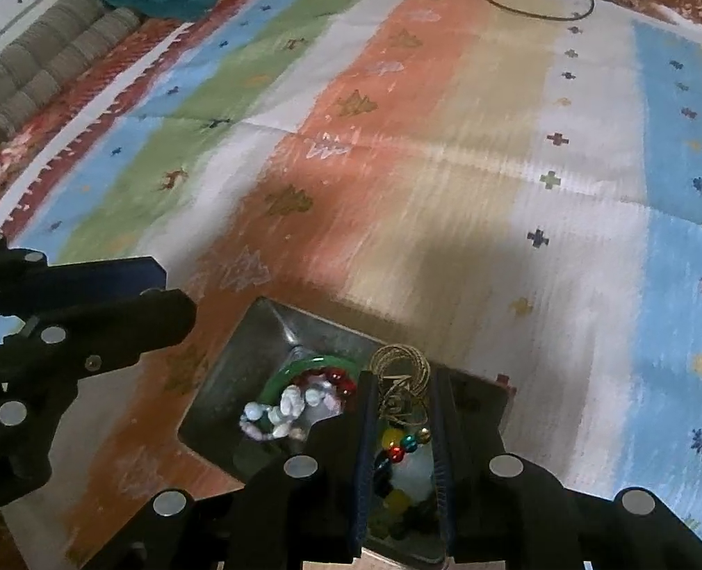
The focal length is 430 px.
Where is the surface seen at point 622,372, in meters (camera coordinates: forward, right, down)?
(0.220, 0.165, 0.055)

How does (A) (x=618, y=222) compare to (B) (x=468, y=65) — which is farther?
(B) (x=468, y=65)

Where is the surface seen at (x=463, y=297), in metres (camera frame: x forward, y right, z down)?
(0.270, 0.072, 0.008)

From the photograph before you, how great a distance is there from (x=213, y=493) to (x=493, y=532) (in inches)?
8.47

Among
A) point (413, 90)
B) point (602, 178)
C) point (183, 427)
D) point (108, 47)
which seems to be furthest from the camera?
point (108, 47)

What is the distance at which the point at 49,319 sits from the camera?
0.090 metres

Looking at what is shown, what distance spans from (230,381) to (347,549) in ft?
0.536

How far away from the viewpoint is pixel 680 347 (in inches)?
8.58

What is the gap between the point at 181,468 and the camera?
239 mm

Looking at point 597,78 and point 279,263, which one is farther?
point 597,78

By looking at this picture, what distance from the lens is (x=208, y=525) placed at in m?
0.068

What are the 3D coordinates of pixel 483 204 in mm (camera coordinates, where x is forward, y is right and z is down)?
(304, 97, -61)

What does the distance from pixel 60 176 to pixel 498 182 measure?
1.642ft

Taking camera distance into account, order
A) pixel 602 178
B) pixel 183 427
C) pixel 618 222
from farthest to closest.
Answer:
pixel 602 178 → pixel 618 222 → pixel 183 427

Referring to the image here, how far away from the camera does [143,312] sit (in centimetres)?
11.2

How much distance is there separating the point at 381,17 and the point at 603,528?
0.572 metres

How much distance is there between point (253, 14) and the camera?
559 mm

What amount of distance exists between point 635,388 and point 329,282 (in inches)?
8.36

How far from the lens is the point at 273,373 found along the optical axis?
0.825ft

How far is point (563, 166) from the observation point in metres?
0.308

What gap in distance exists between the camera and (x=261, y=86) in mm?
434

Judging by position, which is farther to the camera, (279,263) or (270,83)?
(270,83)

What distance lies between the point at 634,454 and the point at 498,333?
0.116 m
